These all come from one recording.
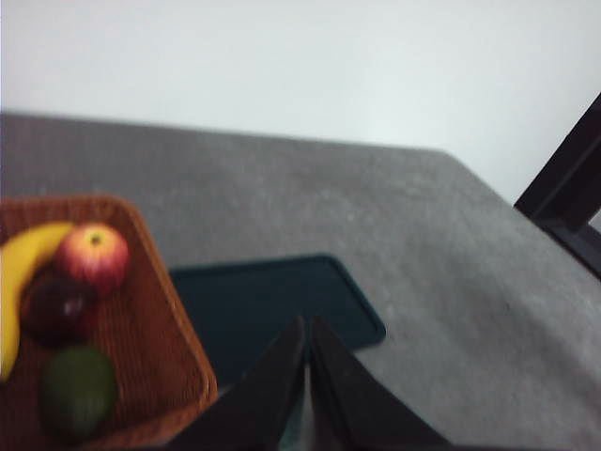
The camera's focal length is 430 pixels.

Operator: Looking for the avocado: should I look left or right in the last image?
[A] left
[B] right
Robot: [A] left
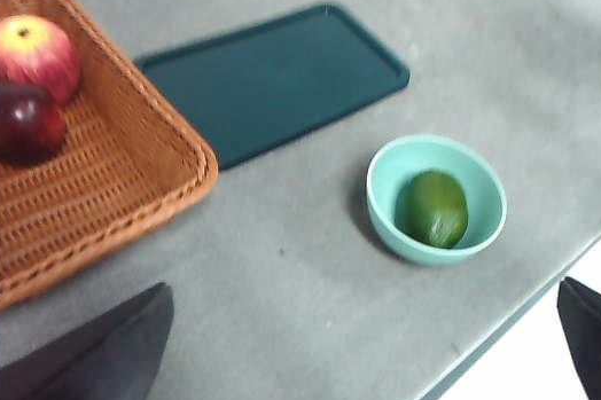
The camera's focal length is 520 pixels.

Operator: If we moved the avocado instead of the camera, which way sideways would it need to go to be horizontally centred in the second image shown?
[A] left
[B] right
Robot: [A] left
